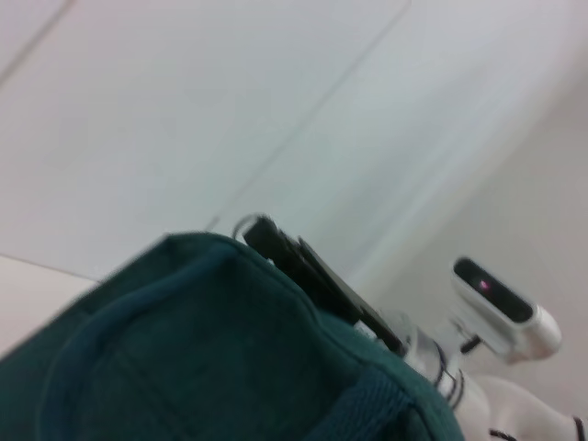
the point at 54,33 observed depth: 42.4 cm
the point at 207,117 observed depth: 60.3 cm
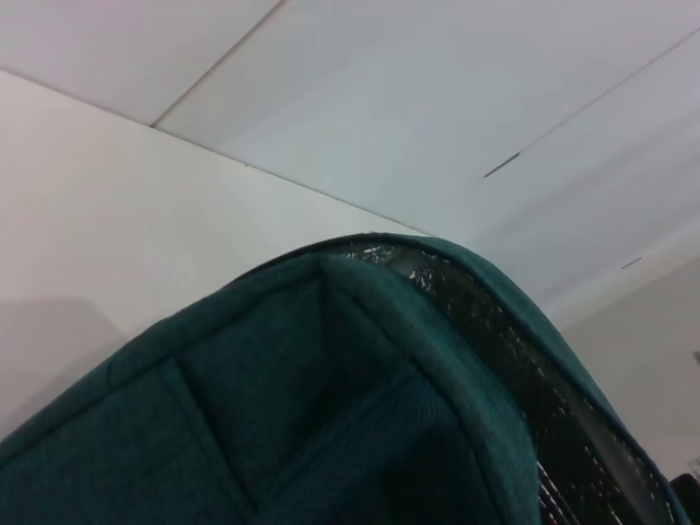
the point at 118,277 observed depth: 35.4 cm
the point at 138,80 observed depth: 41.2 cm
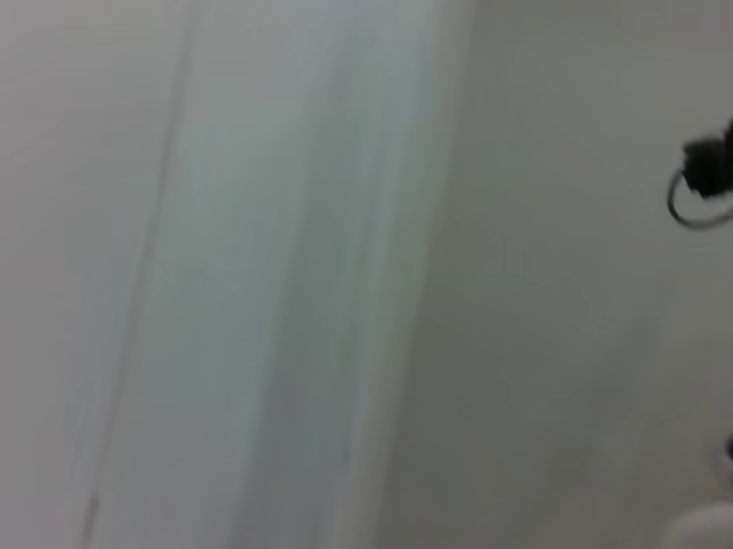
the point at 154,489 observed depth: 80.2 cm
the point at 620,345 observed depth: 164.5 cm
